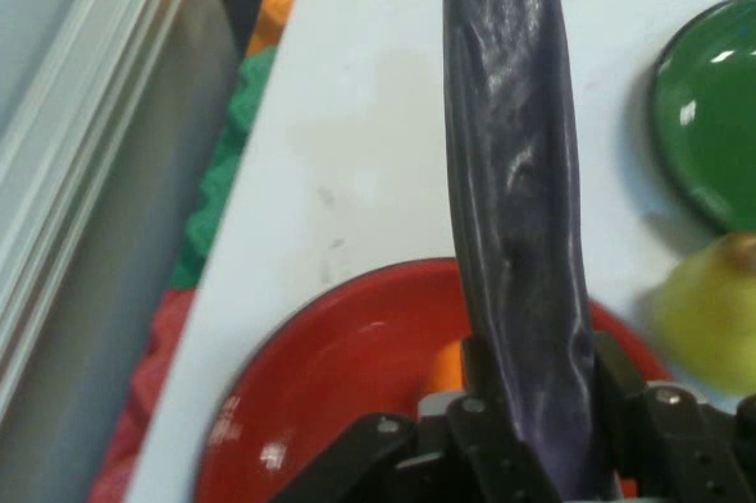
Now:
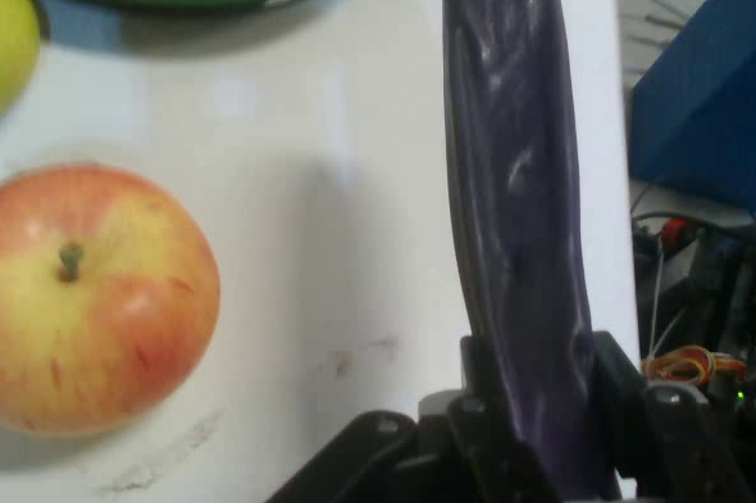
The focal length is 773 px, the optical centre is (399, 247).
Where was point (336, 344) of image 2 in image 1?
out of view
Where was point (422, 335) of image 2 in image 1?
out of view
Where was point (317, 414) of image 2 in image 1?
out of view
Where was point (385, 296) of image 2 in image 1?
out of view
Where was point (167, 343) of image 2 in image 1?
out of view
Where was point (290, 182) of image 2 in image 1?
out of view
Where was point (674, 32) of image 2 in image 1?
out of view
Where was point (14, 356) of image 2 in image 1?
out of view
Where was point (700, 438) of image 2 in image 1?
on the gripper
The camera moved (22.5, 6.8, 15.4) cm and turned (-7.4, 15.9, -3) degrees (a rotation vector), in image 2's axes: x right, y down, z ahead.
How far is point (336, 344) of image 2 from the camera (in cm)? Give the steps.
In image 1: out of view, so can't triangulate
Depth ~ 30.0 cm
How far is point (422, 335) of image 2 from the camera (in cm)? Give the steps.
In image 1: out of view, so can't triangulate
Depth ~ 31.0 cm
